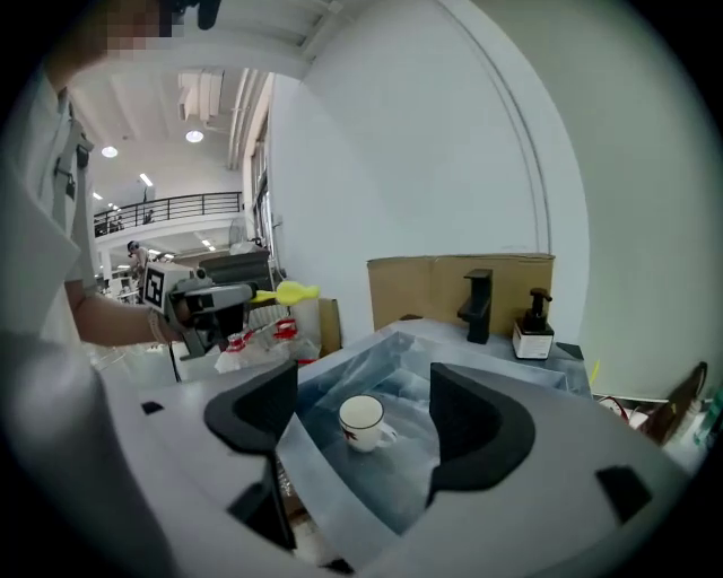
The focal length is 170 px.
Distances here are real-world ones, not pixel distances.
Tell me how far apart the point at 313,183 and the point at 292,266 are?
85.4cm

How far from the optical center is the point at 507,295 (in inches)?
13.21

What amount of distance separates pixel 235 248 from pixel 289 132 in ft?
3.913

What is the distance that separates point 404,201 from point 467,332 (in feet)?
1.519

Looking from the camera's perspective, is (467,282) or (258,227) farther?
(258,227)

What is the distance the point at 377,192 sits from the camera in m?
0.630

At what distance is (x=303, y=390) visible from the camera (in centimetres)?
30.0

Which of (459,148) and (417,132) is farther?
(417,132)

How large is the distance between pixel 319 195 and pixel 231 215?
20.312 ft

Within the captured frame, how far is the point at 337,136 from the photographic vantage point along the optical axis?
73.8 cm

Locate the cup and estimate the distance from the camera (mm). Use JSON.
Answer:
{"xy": [364, 422], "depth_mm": 231}

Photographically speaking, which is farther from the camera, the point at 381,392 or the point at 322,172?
the point at 322,172

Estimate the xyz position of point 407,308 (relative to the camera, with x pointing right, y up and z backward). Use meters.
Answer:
(0.169, -0.091, -0.602)

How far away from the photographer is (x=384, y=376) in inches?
18.05

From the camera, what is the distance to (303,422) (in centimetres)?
29.2

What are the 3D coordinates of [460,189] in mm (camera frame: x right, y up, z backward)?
(282, 269, -406)

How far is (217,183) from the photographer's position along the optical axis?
14.491 ft

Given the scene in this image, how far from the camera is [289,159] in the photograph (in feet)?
4.112
